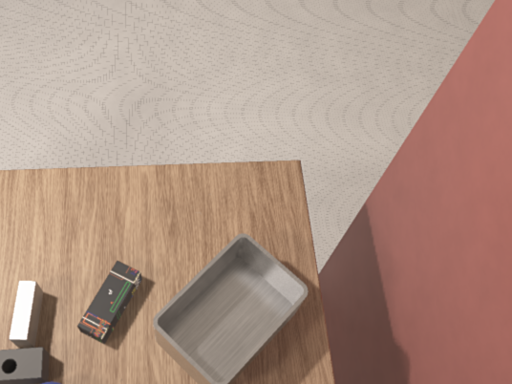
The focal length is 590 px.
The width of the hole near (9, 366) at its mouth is 1.7 cm.
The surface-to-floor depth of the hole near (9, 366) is 2.9 cm.
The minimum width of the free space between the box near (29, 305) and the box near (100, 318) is 5.1 cm.
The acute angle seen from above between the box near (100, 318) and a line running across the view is 66 degrees.
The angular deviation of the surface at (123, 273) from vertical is 90 degrees.
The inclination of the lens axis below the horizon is 62 degrees.
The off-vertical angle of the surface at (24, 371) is 90 degrees.
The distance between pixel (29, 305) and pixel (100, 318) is 8.3 cm.
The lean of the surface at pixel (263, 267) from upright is 0 degrees.
